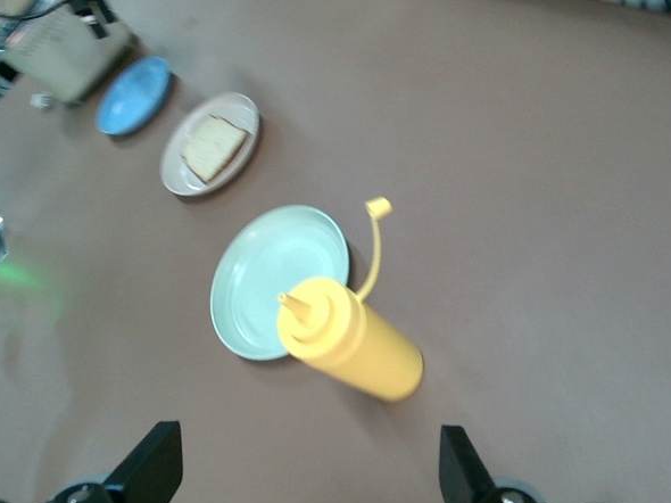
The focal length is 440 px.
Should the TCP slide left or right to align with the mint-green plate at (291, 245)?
left
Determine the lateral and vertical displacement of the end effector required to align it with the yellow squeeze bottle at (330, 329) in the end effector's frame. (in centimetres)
0.3 centimeters to the right; 0.7 centimeters up
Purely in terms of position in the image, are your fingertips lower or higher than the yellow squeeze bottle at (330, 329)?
lower
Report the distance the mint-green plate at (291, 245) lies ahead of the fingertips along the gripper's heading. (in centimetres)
40.7 centimeters
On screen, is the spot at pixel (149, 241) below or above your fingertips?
above
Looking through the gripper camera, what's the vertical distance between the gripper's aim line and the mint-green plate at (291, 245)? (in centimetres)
5.1 centimeters up
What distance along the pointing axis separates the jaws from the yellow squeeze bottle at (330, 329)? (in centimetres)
13.7 centimeters
